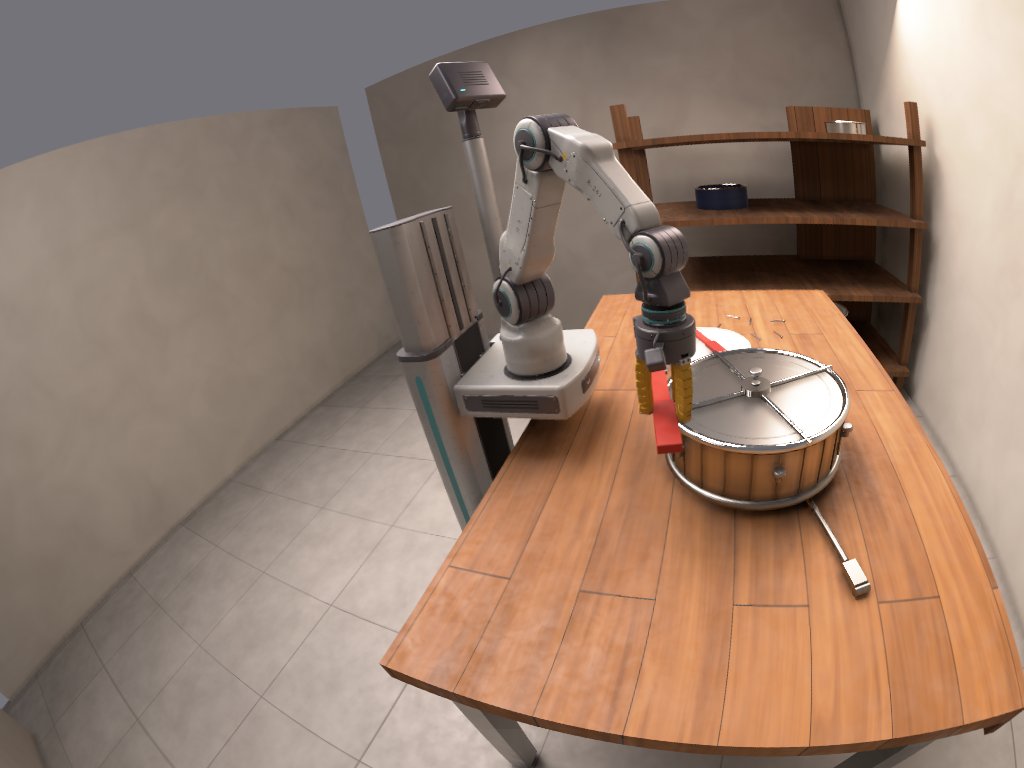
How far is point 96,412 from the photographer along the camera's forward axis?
1704 mm

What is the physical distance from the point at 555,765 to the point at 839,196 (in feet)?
10.176

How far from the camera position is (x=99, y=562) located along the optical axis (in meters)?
1.604

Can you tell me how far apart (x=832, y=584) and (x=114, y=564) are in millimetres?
3195

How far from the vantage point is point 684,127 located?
96.01 inches

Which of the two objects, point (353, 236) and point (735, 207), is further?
point (353, 236)

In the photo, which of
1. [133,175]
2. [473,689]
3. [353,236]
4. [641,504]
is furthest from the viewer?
[353,236]

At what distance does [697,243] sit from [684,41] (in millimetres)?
1450

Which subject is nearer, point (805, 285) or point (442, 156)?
point (805, 285)

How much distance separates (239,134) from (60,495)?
270.7cm

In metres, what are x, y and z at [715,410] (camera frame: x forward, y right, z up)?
(0.744, 0.372, -0.048)

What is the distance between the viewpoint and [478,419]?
107.3cm

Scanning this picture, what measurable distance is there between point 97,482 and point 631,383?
2810 mm

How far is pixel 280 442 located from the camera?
2.911 m

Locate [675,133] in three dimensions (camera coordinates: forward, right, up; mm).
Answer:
(2483, 1099, 1684)

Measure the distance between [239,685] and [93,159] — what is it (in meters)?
2.873

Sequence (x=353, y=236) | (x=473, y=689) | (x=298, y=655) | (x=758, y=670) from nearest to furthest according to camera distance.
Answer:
(x=758, y=670), (x=473, y=689), (x=298, y=655), (x=353, y=236)

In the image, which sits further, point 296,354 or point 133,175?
point 296,354

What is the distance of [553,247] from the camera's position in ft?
2.584

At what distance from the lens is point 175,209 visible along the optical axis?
6.909ft

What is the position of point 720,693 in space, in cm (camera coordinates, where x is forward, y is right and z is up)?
(41.9, 26.6, -39.5)

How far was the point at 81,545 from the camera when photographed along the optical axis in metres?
1.515

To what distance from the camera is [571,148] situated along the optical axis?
21.71 inches
